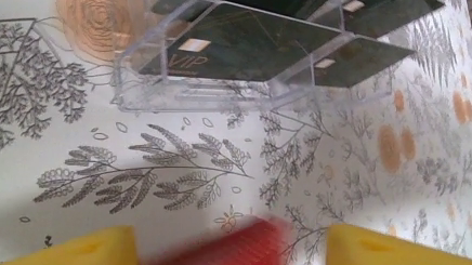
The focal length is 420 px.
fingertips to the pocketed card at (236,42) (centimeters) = 10.1
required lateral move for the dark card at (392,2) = right
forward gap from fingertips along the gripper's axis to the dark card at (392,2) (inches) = 6.5
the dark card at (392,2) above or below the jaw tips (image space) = above
